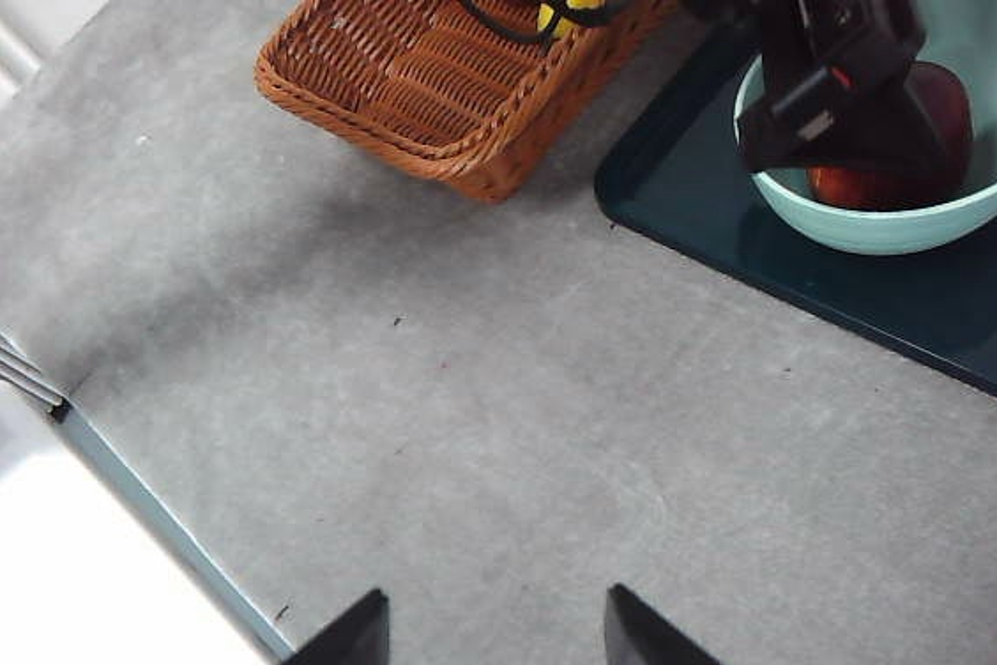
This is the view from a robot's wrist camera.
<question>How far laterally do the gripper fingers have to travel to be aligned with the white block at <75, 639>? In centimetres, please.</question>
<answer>21.1 cm left</answer>
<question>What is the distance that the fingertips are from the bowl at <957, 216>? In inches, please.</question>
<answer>approx. 9.8 in</answer>
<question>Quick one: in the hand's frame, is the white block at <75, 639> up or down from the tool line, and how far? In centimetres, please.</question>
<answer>17.7 cm down</answer>
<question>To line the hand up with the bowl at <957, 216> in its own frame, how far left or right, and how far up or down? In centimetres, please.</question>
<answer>16.3 cm right / 3.8 cm up</answer>
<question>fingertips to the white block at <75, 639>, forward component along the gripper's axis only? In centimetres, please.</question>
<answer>approx. 23.4 cm</answer>
